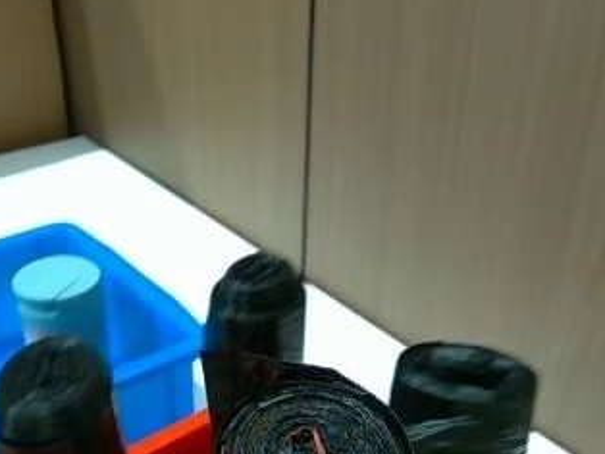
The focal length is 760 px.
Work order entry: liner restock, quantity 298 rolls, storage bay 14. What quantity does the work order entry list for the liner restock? 298 rolls
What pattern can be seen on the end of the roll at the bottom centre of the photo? It shows a spiral of many tightly wound thin layers.
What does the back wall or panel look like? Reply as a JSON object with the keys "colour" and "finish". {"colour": "beige-brown", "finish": "wood-grain"}
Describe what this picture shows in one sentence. Several rolls of thin, shiny black plastic stand near a blue bin holding a light blue cylindrical item, on a white surface in front of wood-look panels.
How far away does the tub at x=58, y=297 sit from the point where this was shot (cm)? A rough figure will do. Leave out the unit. 42
